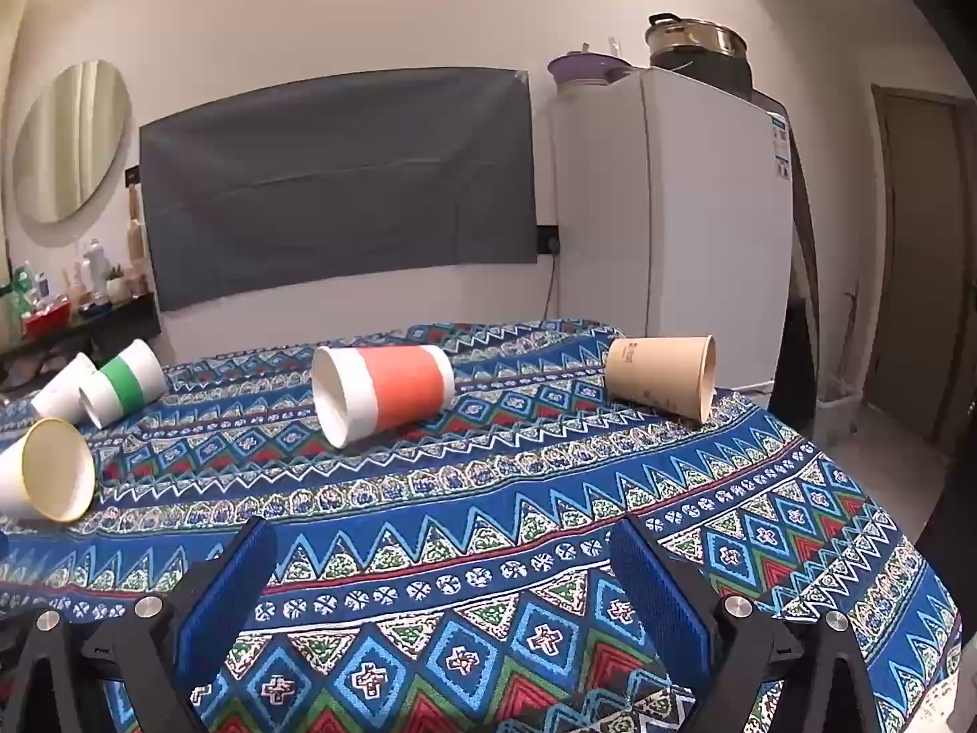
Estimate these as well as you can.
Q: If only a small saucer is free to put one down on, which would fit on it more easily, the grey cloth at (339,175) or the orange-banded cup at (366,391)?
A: The orange-banded cup.
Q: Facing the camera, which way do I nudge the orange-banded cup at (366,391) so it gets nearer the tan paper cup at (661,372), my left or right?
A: Left.
